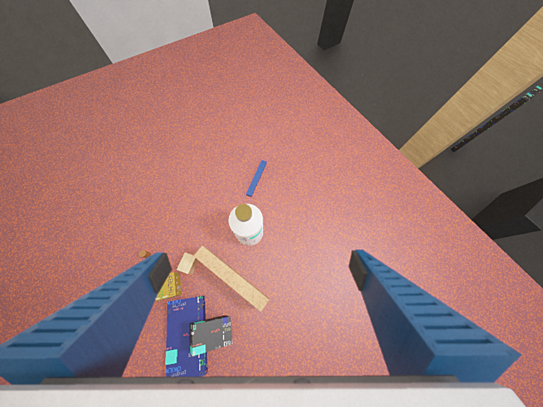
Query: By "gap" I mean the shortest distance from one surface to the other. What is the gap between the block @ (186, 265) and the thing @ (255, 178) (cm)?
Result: Around 18.7cm.
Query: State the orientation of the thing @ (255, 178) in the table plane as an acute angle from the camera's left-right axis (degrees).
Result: Around 69°.
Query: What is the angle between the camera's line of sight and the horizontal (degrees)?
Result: Around 69°.
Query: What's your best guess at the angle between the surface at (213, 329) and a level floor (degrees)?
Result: Around 25°.
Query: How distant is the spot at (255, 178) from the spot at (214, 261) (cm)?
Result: Around 23.9cm.
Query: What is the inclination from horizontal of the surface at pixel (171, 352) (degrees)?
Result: Around 0°.
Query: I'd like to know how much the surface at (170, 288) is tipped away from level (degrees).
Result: Around 1°.
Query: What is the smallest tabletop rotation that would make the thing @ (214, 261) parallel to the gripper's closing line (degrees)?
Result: Around 37°.
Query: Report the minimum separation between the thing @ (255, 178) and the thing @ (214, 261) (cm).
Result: Around 16.1cm.
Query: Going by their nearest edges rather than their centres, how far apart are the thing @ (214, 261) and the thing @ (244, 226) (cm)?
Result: Around 5.5cm.
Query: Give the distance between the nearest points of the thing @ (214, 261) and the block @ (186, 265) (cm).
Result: Around 1.0cm.
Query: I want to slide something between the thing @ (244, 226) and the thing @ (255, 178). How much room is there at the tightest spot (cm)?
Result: Around 5.9cm.
